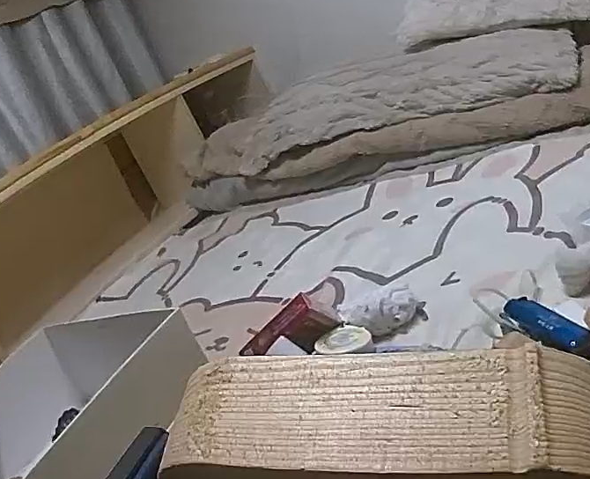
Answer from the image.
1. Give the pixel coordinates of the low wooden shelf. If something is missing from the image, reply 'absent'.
(28, 242)
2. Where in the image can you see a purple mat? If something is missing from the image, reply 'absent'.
absent
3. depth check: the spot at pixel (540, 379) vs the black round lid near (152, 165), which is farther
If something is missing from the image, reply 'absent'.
absent
